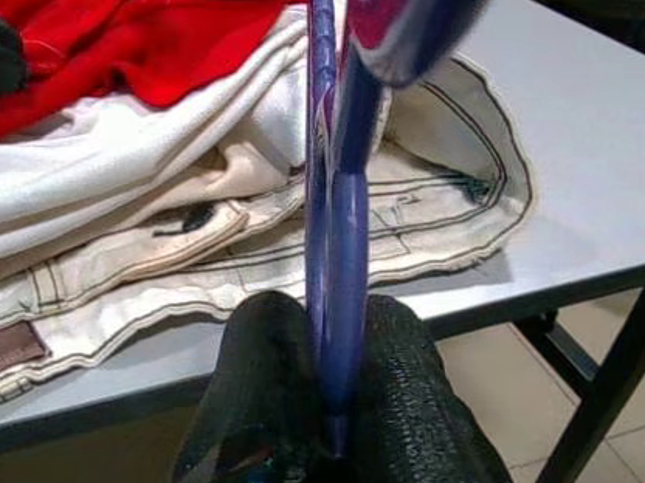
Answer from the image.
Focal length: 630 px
- Where along the depth axis is the surface at (251, 231), counting from the camera? (in centimetres)
= 25.0
- Where along the depth axis is the surface at (231, 113), counting from the camera? (in centimetres)
= 25.6
- Where along the depth axis is the surface at (608, 203), counting from the camera? (in centimetres)
= 32.4
